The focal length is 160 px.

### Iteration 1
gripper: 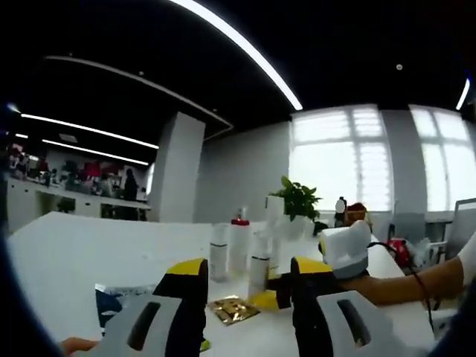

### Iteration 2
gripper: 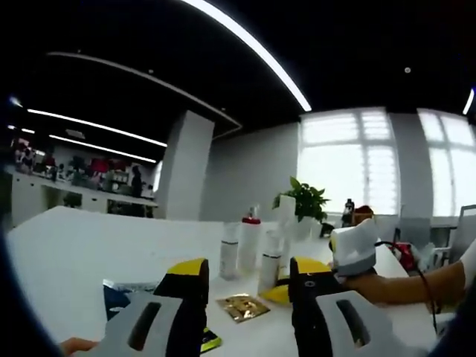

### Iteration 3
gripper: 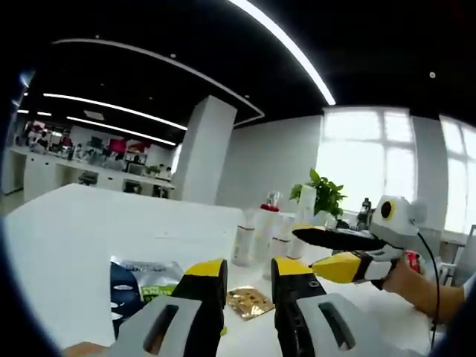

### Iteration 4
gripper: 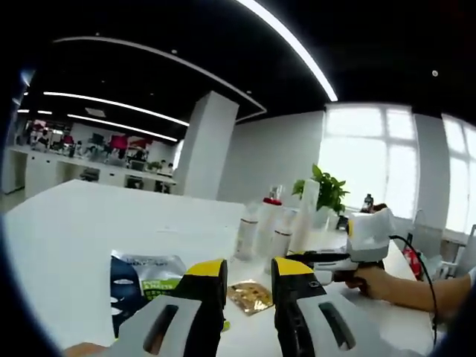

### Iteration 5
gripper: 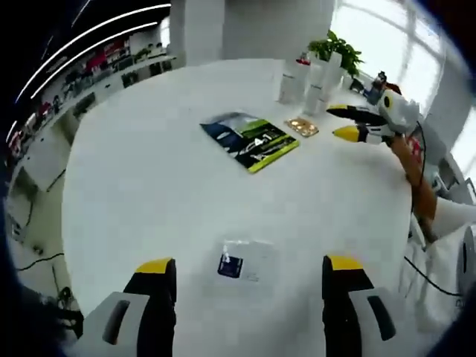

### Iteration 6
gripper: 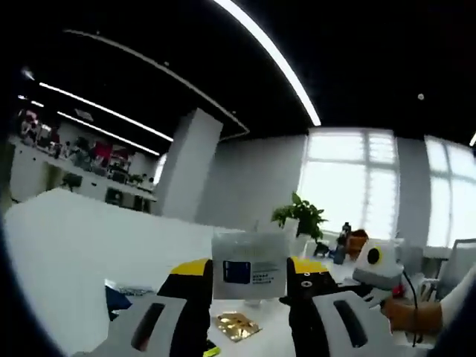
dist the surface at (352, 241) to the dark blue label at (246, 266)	1.11 meters
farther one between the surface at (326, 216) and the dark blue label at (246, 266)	The surface at (326, 216)
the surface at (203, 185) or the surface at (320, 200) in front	The surface at (320, 200)
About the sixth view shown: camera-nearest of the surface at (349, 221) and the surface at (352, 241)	The surface at (352, 241)
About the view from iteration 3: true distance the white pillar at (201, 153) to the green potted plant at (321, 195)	2.50 meters
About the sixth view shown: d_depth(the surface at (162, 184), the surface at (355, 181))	0.85 meters
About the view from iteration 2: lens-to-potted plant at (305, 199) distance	0.94 meters
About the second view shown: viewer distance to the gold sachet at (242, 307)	0.19 meters
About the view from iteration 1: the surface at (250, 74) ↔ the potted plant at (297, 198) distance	2.14 meters
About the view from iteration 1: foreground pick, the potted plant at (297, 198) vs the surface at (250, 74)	The potted plant at (297, 198)
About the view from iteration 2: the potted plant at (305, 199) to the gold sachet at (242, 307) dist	0.85 meters
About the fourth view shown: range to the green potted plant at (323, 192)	0.89 meters
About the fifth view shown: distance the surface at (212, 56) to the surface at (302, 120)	2.99 meters
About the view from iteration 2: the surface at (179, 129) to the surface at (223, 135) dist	1.32 meters
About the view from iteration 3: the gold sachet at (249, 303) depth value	0.17 meters
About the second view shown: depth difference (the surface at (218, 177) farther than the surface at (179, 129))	0.92 meters
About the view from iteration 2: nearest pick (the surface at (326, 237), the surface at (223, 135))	The surface at (326, 237)
